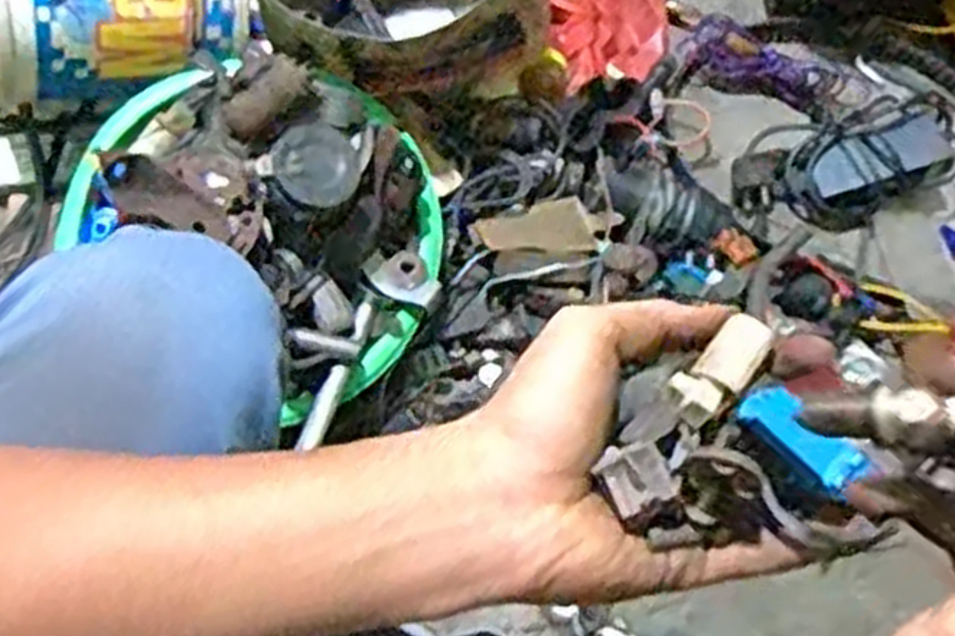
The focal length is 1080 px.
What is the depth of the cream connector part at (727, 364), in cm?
38.1
